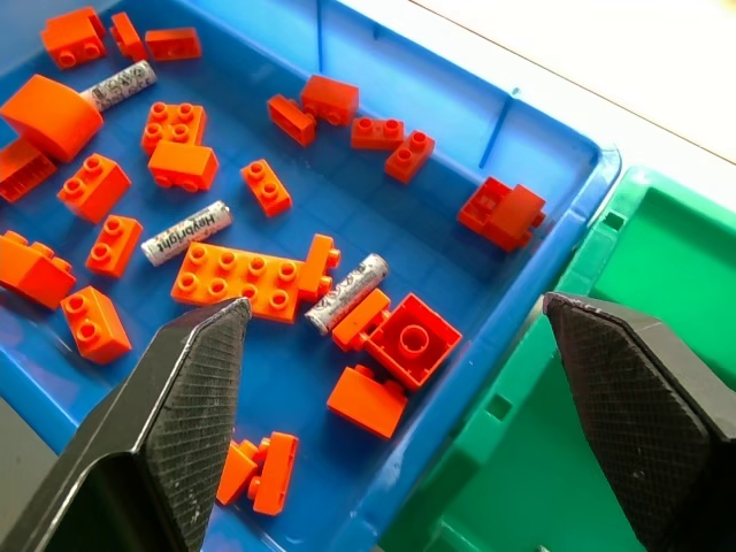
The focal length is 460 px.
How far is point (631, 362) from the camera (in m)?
0.070
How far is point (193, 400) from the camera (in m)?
0.070
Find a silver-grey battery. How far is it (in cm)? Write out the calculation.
Location: (334, 307)
Endpoints: (314, 325), (383, 259)
Apparent span = sqrt((383 - 314)^2 + (325 - 259)^2) = 95 px
Actual span: about 4.7 cm
Distance from the camera = focal length * actual span / apparent span = 460 * 4.7 / 95 = 22.8 cm
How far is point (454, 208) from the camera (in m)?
0.248
